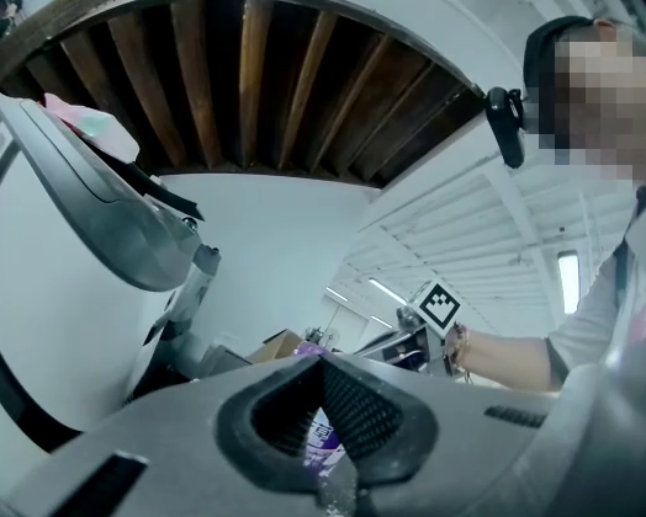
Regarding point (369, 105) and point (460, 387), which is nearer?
point (460, 387)

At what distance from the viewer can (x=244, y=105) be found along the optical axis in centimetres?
80.1

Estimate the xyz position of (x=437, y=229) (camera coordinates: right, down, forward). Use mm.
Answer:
(1397, -361, 2077)

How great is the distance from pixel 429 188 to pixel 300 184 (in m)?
1.101

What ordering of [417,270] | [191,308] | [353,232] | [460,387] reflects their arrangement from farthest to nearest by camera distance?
[417,270]
[353,232]
[191,308]
[460,387]

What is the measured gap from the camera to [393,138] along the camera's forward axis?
1.192m

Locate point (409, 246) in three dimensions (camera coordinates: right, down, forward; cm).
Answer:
(131.9, -18.2, 268.4)

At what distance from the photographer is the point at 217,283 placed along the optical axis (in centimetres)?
122.9

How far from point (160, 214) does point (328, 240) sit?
138.2 cm

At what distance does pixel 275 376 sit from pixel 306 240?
1.460 m

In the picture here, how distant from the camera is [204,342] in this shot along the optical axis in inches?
45.16

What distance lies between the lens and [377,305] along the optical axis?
506.8 cm

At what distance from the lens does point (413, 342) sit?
0.255m

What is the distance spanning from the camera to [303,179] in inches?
61.24

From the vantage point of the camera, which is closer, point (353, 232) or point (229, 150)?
point (229, 150)

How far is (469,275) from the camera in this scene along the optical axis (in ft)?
7.981

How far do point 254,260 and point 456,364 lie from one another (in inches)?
52.50
